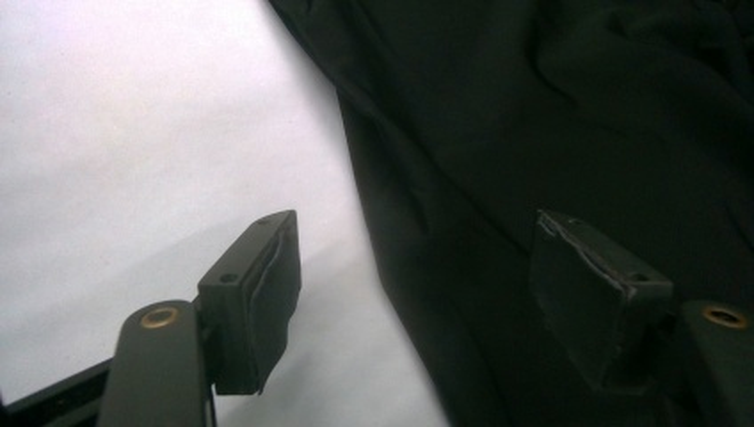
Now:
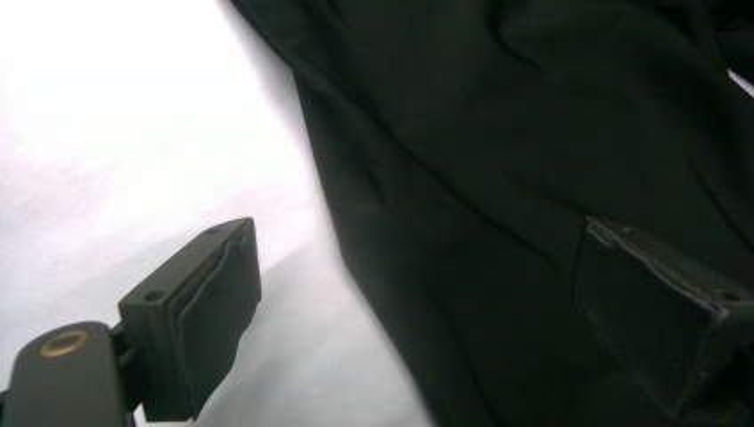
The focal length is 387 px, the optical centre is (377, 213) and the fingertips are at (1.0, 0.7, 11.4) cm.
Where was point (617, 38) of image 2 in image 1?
[651, 73]
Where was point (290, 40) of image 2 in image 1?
[339, 62]
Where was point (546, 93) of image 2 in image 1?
[578, 121]
